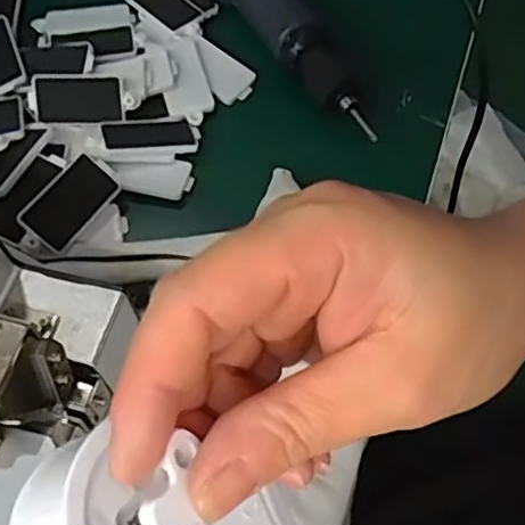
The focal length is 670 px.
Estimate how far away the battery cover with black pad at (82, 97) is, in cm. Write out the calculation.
Edge pixels: (29, 101), (122, 99)
Real size ≈ 6.2 cm
Size in pixels = √((122 - 29)² + (101 - 99)²) = 93 px
Distance = focal length × real size / size in pixels = 670 × 6.2 / 93 = 44.7 cm
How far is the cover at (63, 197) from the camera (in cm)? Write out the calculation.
Edge pixels: (104, 169), (37, 238)
Real size ≈ 5.9 cm
Size in pixels = √((104 - 37)² + (238 - 169)²) = 96 px
Distance = focal length × real size / size in pixels = 670 × 5.9 / 96 = 41.2 cm
